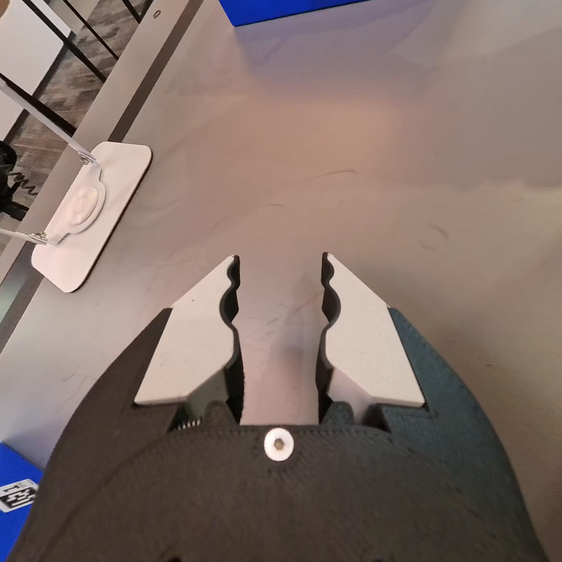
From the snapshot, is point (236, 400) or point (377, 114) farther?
point (377, 114)

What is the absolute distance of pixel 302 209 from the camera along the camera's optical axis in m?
0.21

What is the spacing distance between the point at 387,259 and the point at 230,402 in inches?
6.24

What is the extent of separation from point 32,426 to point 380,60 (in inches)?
20.64

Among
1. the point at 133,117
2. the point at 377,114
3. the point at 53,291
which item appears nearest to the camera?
the point at 377,114

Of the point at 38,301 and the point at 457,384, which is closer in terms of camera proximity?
the point at 457,384

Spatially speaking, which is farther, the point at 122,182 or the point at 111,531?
the point at 122,182

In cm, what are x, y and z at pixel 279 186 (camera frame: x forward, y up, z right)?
(22.6, 9.1, -0.1)

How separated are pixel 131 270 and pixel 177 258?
6.8 centimetres

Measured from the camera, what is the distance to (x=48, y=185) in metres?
0.43

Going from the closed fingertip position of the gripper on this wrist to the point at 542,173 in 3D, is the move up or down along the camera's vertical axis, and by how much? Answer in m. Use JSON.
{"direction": "up", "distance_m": 0.051}

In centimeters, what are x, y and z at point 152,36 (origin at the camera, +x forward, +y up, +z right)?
(44.4, 46.0, -24.1)

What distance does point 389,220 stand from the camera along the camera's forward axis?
176 mm

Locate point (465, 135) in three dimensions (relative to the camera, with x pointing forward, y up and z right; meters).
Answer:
(0.172, 0.106, 0.134)

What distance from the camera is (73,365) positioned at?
0.27 meters

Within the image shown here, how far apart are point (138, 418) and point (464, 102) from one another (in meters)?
0.27

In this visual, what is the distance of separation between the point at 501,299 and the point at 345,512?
0.15 metres

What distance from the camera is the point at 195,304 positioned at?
9.4 centimetres

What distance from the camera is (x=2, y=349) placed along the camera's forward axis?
334 millimetres

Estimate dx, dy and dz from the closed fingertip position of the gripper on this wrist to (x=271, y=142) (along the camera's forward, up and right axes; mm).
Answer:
(94, 129, -10)

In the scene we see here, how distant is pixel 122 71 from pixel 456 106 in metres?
0.58

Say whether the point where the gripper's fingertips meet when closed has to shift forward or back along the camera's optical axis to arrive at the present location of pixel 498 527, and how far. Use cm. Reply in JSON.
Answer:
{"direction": "back", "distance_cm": 11.0}

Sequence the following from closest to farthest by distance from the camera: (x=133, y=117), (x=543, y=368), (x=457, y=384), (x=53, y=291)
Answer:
1. (x=457, y=384)
2. (x=543, y=368)
3. (x=53, y=291)
4. (x=133, y=117)

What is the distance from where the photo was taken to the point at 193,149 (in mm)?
296

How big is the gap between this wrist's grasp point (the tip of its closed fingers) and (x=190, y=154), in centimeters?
23.1

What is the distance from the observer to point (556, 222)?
13.8 centimetres

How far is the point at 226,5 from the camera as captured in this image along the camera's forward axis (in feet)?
1.03
